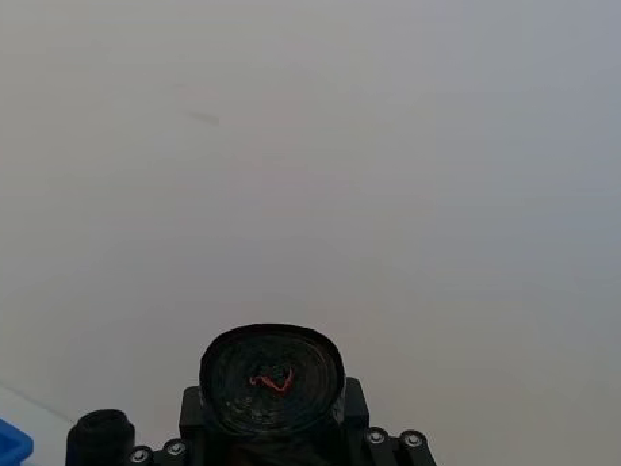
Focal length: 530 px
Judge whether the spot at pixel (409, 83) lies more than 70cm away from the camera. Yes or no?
no

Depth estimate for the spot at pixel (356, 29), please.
38.6cm

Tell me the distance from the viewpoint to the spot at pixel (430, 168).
37.7cm

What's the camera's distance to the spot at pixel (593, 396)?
35.3cm

